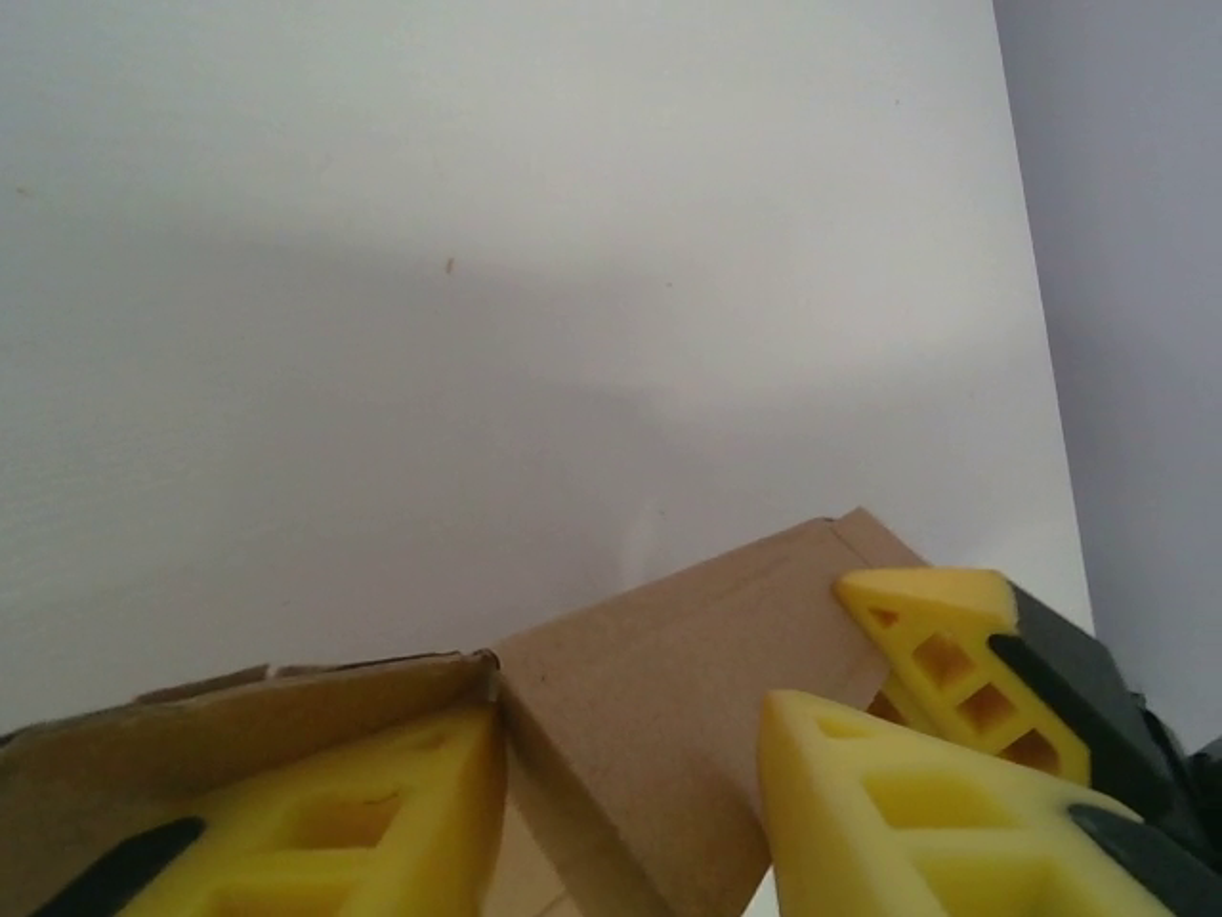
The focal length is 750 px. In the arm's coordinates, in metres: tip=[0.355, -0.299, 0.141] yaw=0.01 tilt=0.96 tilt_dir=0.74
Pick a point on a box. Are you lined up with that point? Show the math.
Box: pixel (631, 698)
Where the gripper would land if lowered straight down: (620, 736)
Gap right in the image: about 0.005 m
Gap up in the image: about 0.004 m
Image right, in the arm's axes = (cos(yaw), sin(yaw)) = (cos(0.01), sin(0.01)) = (1.000, 0.010)
Image up, in the arm's axes = (-sin(yaw), cos(yaw)) = (-0.010, 1.000)
Move = gap right * image right + gap up * image up = 0.005 * (1.000, 0.010) + 0.004 * (-0.010, 1.000) = (0.005, 0.004) m
Goal = tip + move = (0.355, -0.299) + (0.005, 0.004) = (0.360, -0.295) m
Length of the move = sqrt(0.005^2 + 0.004^2) = 0.006 m
Lined up (within 0.02 m)? 0.006 < 0.02, so yes
